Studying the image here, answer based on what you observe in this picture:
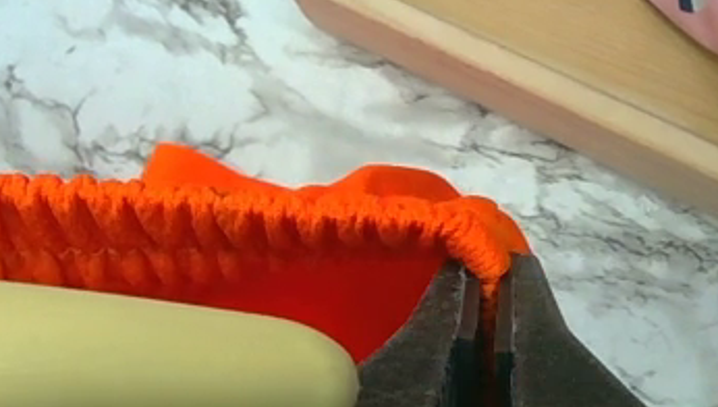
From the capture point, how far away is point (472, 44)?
0.42 metres

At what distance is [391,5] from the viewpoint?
1.432 feet

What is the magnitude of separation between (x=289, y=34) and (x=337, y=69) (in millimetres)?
37

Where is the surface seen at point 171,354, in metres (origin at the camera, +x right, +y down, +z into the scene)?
(-0.016, 0.013, 0.083)

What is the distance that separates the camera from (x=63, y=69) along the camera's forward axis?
0.54 meters

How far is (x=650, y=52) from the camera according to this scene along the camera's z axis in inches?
17.38

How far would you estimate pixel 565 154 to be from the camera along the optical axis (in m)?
0.45

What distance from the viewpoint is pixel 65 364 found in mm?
81

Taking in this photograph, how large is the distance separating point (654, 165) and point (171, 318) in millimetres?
343

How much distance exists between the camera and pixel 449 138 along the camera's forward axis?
46.5 centimetres

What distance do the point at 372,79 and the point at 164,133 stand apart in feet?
0.38

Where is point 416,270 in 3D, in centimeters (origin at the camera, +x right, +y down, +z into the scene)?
(1.0, 1.1, 15.0)

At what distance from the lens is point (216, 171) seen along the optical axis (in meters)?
0.49

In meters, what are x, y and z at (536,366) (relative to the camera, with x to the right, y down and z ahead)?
(0.019, 0.017, 0.093)

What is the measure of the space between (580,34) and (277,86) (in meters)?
0.17

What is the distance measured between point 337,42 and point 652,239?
202 millimetres

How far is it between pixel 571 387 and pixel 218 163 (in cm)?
42.1

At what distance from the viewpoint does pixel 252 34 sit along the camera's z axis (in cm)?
51.5
